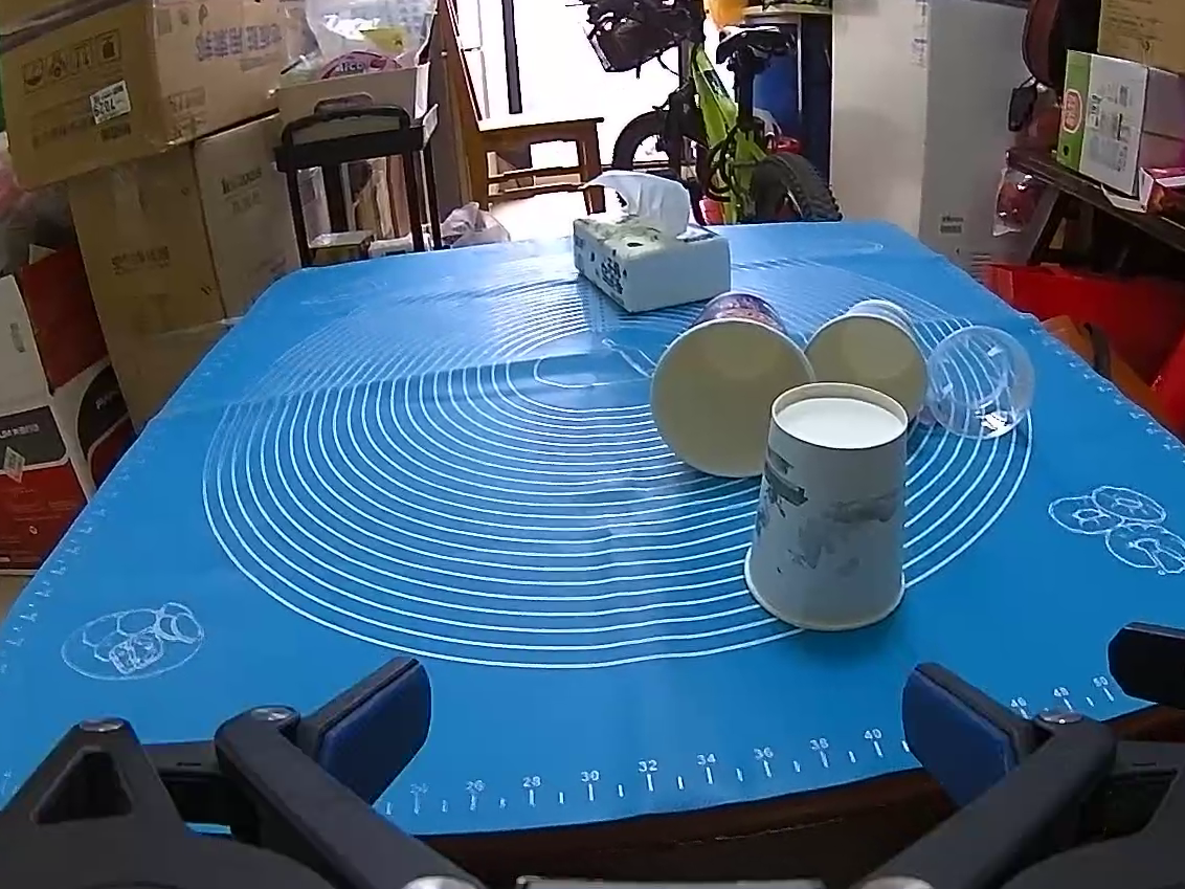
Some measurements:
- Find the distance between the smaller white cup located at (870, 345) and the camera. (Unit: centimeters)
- Close to 39.9 cm.
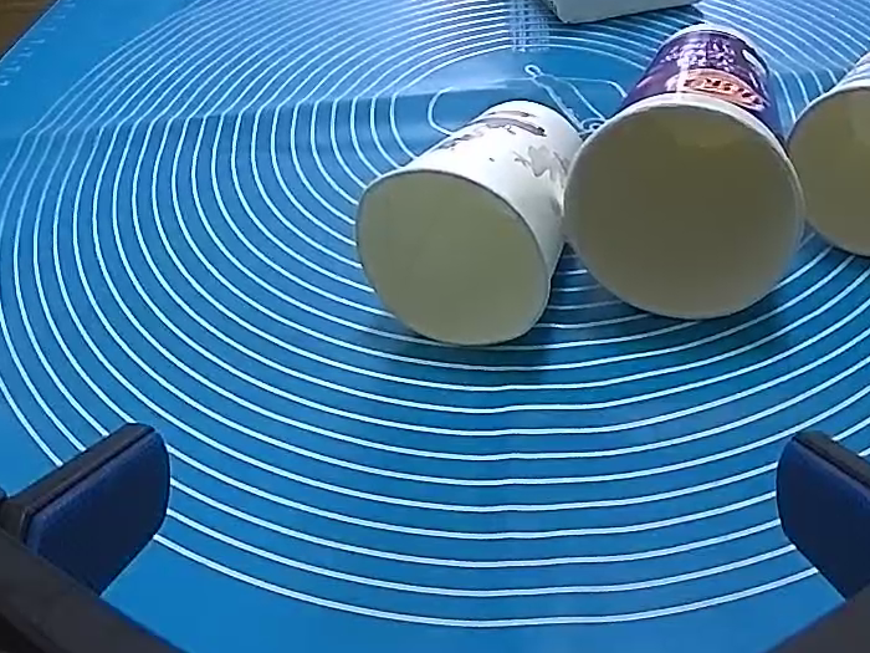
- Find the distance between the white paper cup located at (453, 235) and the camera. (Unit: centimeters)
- Close to 29.7 cm.
